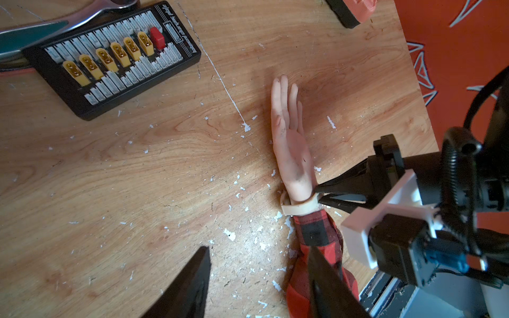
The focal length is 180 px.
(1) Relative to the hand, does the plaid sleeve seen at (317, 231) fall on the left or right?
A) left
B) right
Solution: B) right
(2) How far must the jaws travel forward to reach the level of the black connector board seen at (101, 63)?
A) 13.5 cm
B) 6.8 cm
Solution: A) 13.5 cm
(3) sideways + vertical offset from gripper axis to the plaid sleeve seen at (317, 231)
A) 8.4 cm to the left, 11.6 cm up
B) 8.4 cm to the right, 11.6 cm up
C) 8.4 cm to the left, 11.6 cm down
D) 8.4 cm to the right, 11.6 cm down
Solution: D) 8.4 cm to the right, 11.6 cm down
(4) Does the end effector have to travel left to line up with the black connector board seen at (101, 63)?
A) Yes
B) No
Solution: A) Yes
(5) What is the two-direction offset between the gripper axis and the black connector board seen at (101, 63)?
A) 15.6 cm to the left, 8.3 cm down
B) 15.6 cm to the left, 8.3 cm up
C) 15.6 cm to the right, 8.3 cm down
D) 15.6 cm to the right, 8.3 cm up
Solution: B) 15.6 cm to the left, 8.3 cm up
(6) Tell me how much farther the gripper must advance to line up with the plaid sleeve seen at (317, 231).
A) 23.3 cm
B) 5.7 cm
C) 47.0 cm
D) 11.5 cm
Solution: D) 11.5 cm
